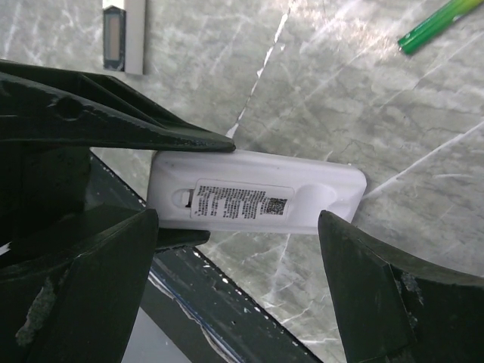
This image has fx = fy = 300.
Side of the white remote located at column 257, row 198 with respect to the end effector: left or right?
Horizontally, the white remote located at column 257, row 198 is offset from the gripper to the right.
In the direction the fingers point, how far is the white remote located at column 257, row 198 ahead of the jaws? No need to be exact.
Along where the gripper points, the separation between its tips and the white remote located at column 257, row 198 is 14 millimeters.
